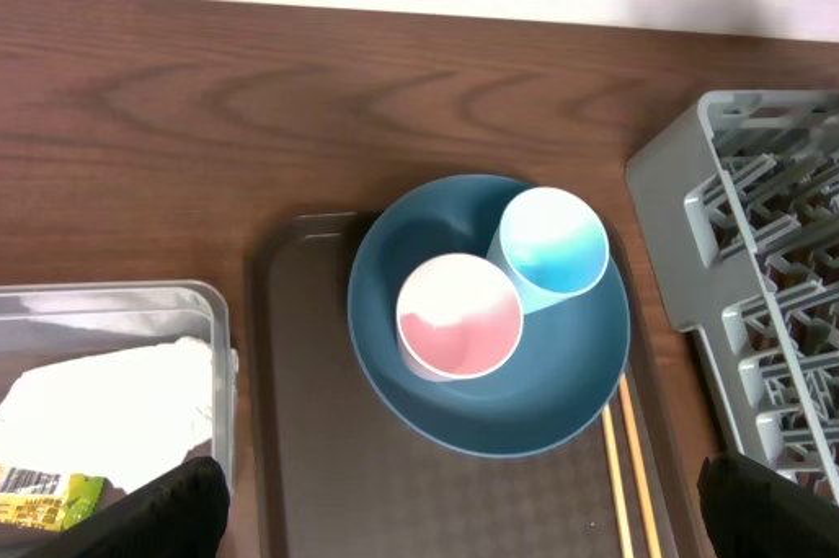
Are the jaws located left of the dark-blue plate near column 503, row 415 in this frame? True or false?
=> True
Looking across the image horizontally, which side of the brown tray near column 394, row 513 are the gripper fingers on?
=> Right
As the frame is displayed, does the dark-blue plate near column 503, row 415 sit down or up from the brown tray near column 394, row 513?
=> Up
